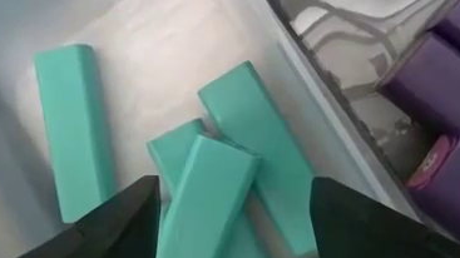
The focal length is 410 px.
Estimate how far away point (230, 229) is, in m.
0.156
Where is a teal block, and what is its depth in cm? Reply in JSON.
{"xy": [77, 129], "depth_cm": 18.1}
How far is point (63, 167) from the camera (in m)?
0.183
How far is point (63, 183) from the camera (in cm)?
18.2
